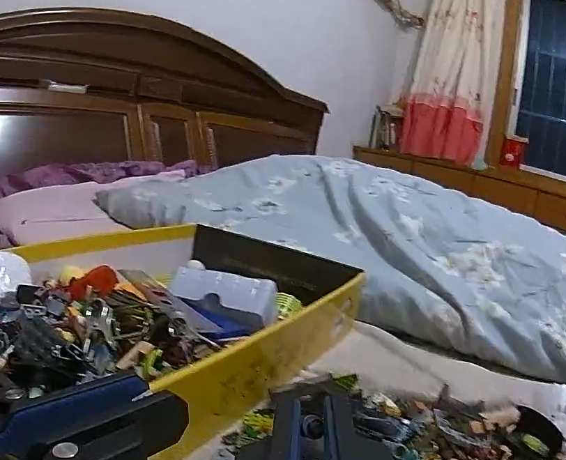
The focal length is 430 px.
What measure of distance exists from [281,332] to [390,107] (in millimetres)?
2630

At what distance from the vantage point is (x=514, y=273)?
64.3 cm

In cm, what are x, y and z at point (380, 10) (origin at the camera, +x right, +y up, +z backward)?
(61.8, 149.8, -254.6)

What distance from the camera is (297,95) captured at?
6.533 feet

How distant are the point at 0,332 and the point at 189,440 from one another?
181 millimetres

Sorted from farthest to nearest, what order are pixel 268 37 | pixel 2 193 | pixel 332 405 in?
pixel 268 37 > pixel 2 193 > pixel 332 405

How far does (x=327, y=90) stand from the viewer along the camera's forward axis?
2.291 m

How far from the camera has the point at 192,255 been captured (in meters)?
0.738

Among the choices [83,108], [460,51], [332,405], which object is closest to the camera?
[332,405]

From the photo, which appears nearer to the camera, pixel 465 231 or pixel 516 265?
pixel 516 265

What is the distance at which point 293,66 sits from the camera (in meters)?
2.015

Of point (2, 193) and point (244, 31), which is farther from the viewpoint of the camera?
point (244, 31)

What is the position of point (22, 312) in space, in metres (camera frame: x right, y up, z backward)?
(-0.222, -0.061, -0.309)

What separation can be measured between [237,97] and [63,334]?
1.546 meters

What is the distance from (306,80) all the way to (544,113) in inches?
64.85

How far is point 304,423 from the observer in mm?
108

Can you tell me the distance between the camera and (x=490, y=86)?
7.944 feet

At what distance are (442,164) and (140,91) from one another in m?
1.772

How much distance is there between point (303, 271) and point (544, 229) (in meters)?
0.593

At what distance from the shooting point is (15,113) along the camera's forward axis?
939 millimetres

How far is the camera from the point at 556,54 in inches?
91.49

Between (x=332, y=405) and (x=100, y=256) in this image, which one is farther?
(x=100, y=256)

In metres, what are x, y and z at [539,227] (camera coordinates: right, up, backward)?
(0.575, 0.024, -0.839)
